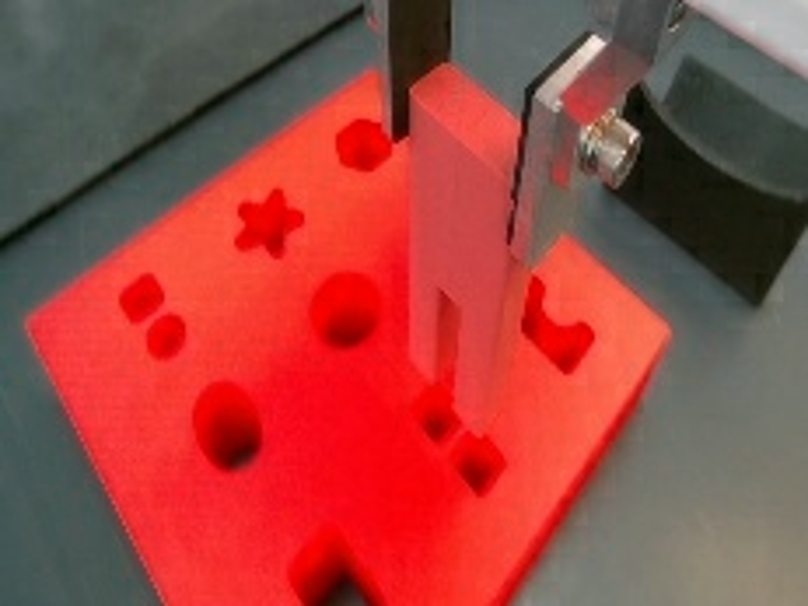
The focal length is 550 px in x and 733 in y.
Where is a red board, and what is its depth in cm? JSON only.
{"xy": [246, 401], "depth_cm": 25.7}
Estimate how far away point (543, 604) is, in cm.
25.9
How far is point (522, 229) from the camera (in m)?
0.129
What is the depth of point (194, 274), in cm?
28.4
